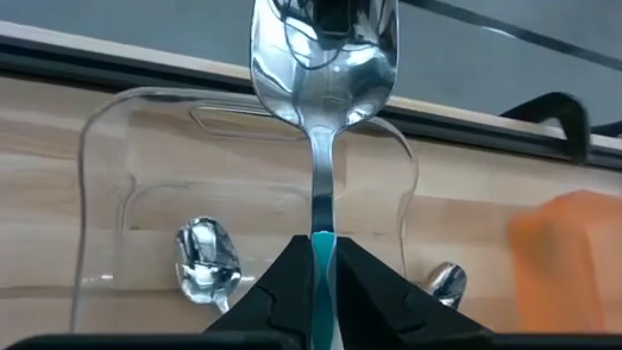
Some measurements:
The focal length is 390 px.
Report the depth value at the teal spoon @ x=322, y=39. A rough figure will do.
5 inches

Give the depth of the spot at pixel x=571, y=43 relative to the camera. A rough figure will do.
83 inches

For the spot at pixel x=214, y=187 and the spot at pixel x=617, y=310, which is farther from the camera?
The spot at pixel x=617, y=310

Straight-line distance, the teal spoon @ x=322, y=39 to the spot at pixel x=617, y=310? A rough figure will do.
17 inches

